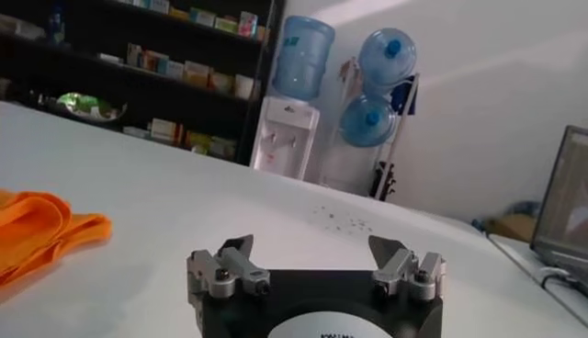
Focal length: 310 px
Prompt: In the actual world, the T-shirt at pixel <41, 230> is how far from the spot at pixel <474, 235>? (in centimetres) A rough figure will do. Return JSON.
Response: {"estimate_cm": 71}

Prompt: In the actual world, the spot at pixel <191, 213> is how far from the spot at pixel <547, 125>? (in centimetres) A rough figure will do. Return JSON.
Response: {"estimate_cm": 223}

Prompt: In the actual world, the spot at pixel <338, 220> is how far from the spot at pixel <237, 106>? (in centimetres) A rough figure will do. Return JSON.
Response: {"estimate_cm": 149}

